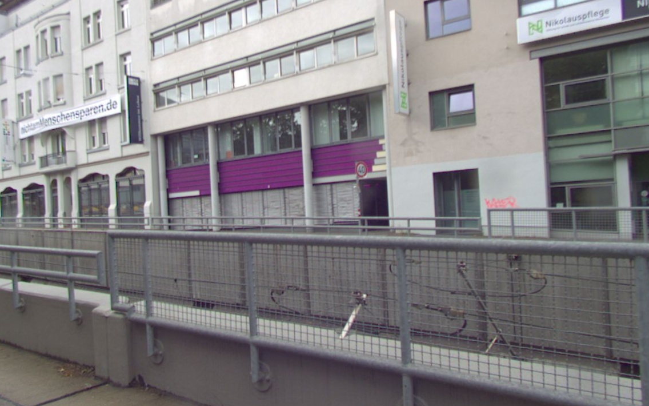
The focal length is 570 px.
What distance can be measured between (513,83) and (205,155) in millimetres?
20998

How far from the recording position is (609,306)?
32.1ft

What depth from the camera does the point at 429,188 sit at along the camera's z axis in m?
24.0

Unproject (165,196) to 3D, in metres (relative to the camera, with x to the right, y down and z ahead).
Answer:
(-9.64, -0.38, 33.71)

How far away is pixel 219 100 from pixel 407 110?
11.1m

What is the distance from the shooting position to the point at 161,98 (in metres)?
34.3

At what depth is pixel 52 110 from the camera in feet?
126

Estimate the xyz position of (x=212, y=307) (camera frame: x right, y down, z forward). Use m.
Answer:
(-3.08, 2.80, 15.34)

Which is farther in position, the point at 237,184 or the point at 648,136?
the point at 237,184

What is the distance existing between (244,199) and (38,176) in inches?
785

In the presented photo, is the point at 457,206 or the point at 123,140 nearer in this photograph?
the point at 457,206

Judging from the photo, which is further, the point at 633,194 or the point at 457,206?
the point at 457,206

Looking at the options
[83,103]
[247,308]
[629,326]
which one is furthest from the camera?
[83,103]

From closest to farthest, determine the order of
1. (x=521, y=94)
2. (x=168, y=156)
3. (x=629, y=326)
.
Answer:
(x=629, y=326) → (x=521, y=94) → (x=168, y=156)

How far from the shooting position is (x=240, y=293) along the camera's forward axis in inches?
562

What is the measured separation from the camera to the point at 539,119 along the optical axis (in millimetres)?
21845

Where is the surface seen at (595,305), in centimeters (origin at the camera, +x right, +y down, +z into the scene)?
(436, 161, 990)

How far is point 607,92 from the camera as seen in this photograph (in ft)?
69.3

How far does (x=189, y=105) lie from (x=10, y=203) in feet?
73.5

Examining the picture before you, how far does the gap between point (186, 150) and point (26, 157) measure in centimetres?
1576

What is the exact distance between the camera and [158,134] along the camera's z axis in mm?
33151

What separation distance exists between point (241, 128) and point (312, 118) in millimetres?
6631

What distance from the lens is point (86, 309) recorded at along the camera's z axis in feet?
59.9
